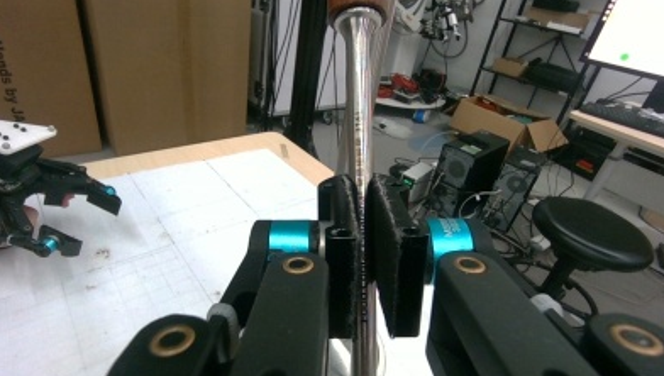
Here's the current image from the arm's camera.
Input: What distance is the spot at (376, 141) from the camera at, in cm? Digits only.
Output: 256
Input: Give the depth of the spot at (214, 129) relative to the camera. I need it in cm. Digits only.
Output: 209
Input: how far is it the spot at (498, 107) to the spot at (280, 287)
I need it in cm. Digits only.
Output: 291
